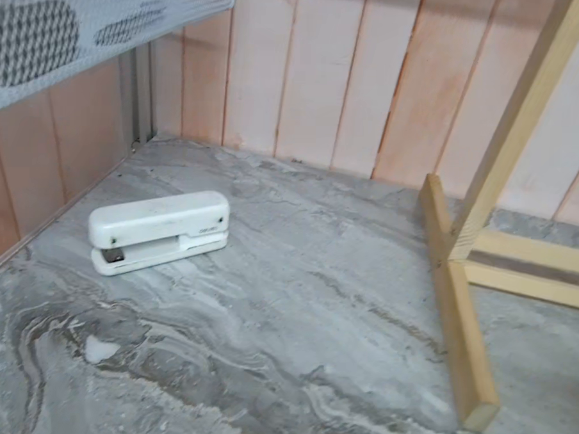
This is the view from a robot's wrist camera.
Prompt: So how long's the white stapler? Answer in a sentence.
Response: The longest side of the white stapler is approximately 10.0 cm.

